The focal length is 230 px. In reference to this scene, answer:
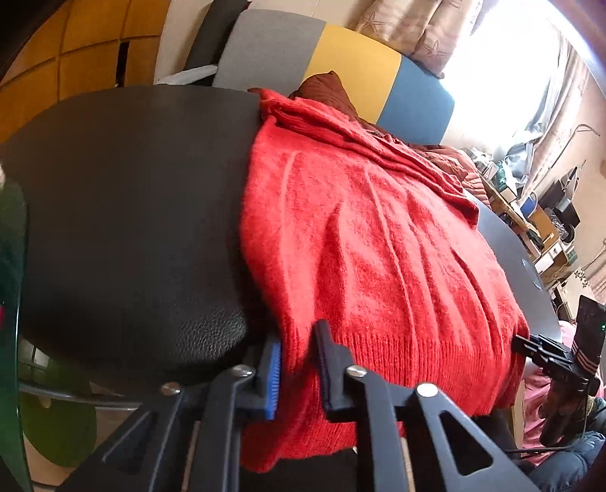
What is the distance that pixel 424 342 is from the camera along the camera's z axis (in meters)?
0.134

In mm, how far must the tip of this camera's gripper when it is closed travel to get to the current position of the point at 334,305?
24

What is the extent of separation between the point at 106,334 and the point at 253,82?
105.8cm

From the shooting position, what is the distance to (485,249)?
0.304 m

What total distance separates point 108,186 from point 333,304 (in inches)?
8.43

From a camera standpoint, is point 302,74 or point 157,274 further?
point 302,74

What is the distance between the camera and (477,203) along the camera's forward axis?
22.07 inches

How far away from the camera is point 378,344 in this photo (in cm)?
12.6

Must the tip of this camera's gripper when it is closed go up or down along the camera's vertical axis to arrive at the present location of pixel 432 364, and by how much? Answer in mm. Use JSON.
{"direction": "down", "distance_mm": 35}

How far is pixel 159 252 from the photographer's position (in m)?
0.134

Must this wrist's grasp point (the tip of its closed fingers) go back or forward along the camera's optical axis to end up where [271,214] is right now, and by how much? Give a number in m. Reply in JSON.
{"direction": "forward", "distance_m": 0.035}

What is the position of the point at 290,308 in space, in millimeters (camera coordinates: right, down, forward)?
(-4, 23, 116)

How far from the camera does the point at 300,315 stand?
11.8 cm

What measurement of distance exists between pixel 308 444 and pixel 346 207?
0.604 feet

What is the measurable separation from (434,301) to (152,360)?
0.659 ft

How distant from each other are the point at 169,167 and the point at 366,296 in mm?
208

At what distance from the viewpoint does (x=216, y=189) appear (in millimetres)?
188

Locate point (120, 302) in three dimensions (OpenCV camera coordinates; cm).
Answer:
(-10.5, 2.4, 10.6)

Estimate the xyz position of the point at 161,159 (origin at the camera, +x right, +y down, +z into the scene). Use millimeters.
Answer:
(-140, -106, 191)

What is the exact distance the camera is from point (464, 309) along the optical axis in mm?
170

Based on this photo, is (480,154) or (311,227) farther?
(480,154)

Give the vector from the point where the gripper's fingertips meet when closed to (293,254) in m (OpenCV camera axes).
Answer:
(-0.003, -0.040, 0.021)

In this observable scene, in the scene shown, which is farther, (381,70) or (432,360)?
(381,70)

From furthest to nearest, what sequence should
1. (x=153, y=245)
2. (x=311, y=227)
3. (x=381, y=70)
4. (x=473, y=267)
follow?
(x=381, y=70)
(x=473, y=267)
(x=311, y=227)
(x=153, y=245)

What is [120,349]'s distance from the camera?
0.301ft

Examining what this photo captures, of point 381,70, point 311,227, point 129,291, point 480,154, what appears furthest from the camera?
point 480,154

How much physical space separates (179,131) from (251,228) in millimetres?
202
